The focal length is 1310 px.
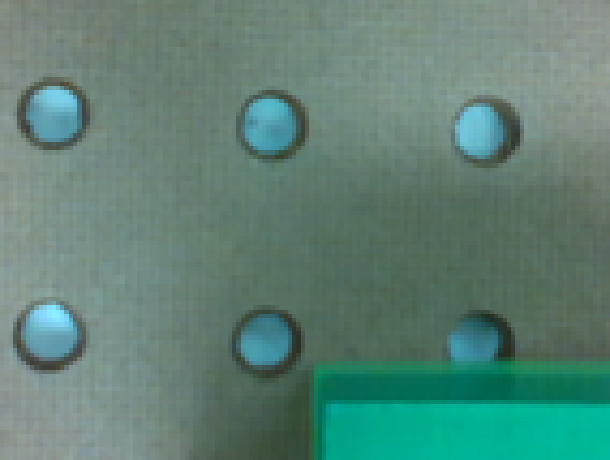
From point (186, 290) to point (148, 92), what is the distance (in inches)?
0.92

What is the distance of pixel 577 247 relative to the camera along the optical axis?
0.158 metres

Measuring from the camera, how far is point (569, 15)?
157 millimetres

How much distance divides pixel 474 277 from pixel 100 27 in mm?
53

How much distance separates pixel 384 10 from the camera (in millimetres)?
154

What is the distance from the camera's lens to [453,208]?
0.512 feet

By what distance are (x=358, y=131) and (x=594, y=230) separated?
0.031m

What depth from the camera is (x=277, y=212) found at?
0.154 meters

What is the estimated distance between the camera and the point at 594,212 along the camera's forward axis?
15.8 centimetres

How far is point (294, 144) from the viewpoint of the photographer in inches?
6.09

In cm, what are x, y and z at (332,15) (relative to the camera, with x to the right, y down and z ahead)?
(0.3, -2.5, 15.3)

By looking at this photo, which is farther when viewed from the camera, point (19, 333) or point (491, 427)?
point (19, 333)

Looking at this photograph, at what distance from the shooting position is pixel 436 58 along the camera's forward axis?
155mm

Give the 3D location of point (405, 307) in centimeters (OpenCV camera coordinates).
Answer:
(1.2, 0.9, 15.6)

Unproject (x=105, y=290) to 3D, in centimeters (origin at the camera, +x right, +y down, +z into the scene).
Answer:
(-2.3, 0.7, 15.2)

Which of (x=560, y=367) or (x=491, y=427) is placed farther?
(x=560, y=367)

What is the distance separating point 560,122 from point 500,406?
0.045 meters

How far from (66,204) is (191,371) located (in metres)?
0.024

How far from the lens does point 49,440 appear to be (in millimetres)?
152

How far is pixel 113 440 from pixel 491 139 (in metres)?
0.057
